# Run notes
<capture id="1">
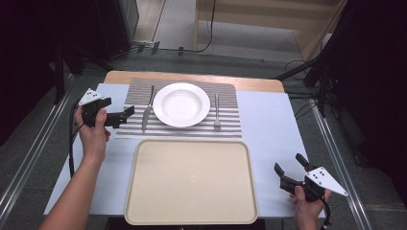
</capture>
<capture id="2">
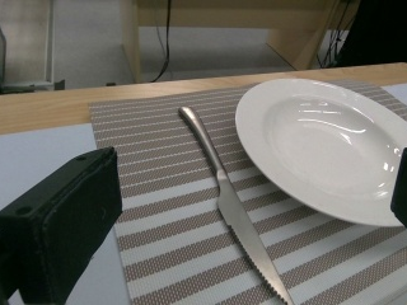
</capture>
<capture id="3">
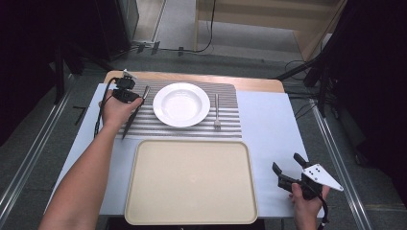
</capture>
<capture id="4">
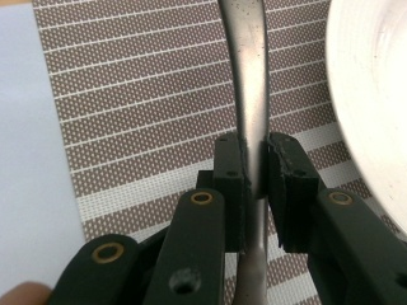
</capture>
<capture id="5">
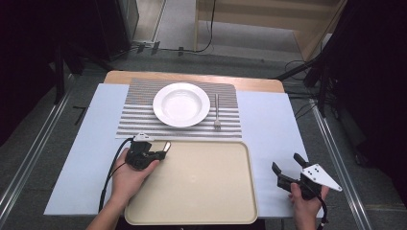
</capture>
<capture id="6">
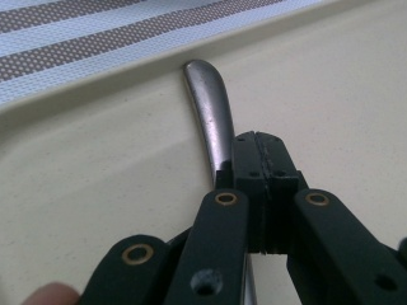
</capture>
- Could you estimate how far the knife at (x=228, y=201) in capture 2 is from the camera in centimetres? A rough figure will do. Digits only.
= 24
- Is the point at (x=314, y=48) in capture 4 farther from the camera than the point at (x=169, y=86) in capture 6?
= yes
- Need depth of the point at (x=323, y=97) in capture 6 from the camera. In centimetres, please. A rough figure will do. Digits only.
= 14
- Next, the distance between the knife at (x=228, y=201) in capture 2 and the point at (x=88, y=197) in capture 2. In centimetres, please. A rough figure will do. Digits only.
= 17
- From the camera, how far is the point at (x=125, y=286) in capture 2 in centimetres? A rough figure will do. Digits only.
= 19
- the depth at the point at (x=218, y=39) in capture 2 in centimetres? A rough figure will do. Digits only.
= 227
